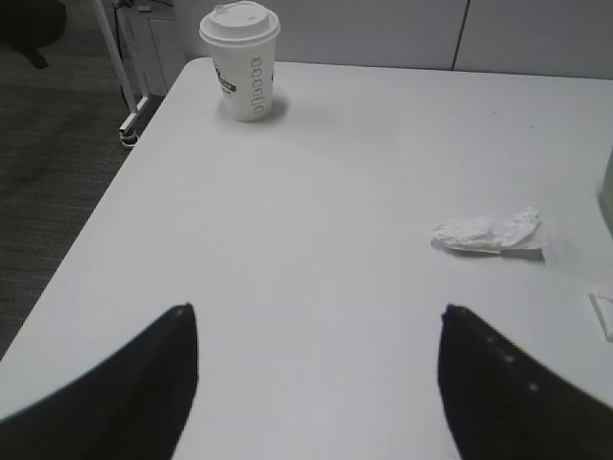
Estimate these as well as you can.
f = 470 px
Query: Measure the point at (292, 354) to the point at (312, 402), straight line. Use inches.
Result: Estimated: 1.6in.
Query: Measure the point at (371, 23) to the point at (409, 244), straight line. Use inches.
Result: Estimated: 14.0in.
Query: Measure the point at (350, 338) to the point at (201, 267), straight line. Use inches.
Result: Estimated: 6.0in.
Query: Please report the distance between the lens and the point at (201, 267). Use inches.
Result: 17.1in.
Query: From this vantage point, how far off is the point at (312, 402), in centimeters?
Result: 35.0cm or so.
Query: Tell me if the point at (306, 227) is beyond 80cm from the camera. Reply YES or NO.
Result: NO.
